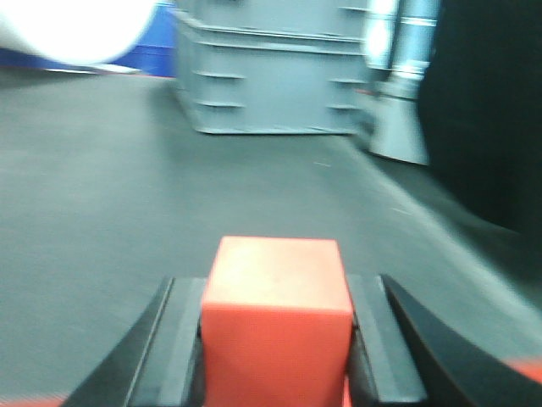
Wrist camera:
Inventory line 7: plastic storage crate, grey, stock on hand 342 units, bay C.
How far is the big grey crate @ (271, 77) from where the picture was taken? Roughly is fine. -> Depth: 93 cm.
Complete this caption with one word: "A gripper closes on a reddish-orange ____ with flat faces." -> Block
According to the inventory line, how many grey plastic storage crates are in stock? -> 342 units
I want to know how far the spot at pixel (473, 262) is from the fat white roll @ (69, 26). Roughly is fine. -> Estimated: 116 cm.
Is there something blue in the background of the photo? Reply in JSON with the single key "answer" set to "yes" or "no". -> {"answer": "yes"}
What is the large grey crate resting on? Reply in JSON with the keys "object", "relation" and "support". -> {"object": "grey crate", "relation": "on", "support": "dark grey surface"}
